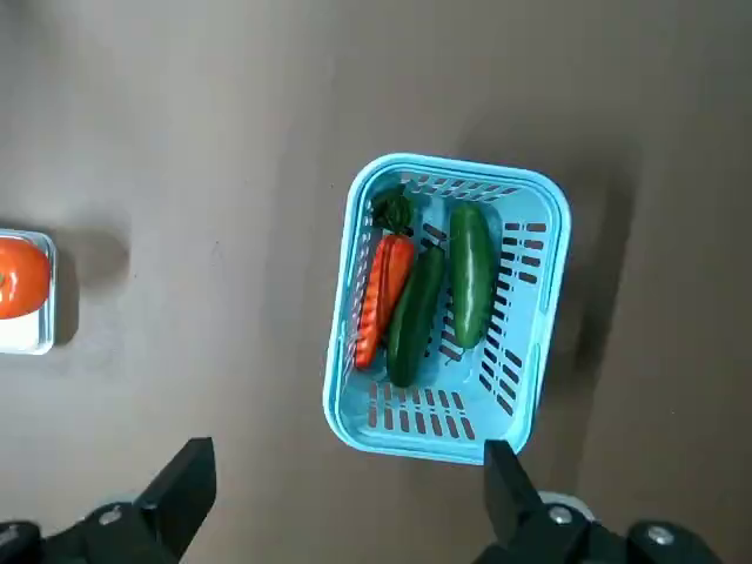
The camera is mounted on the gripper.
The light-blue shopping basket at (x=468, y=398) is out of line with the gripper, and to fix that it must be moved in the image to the left.
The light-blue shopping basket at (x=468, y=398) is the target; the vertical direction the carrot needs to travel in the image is down.
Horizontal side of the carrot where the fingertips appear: left
